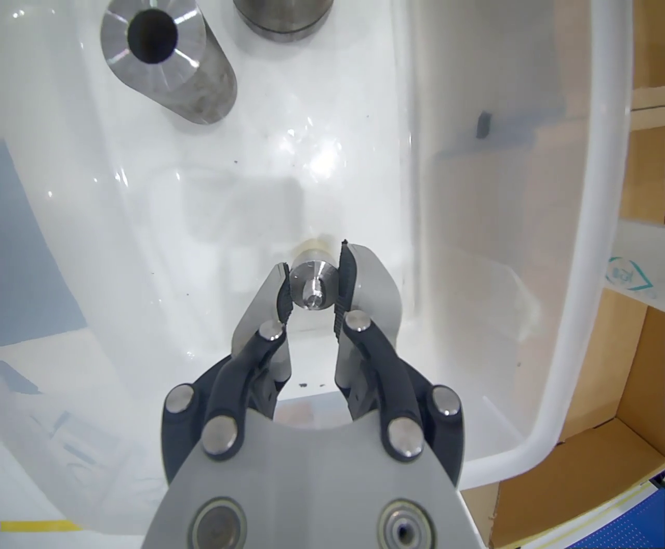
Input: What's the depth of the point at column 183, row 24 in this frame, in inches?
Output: 3.1 in.
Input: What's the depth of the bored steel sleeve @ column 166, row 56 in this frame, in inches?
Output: 3.3 in.
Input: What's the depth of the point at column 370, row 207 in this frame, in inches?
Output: 6.1 in.
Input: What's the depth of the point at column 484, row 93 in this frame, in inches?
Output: 3.6 in.
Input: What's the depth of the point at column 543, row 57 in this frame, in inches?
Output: 2.6 in.
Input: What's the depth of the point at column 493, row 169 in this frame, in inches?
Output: 3.8 in.
